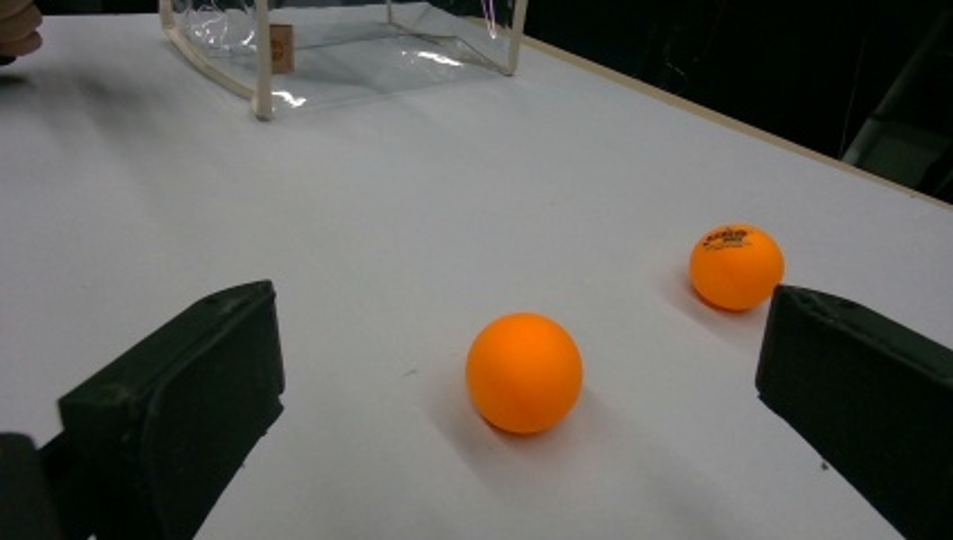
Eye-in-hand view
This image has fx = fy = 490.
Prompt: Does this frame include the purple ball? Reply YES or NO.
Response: NO

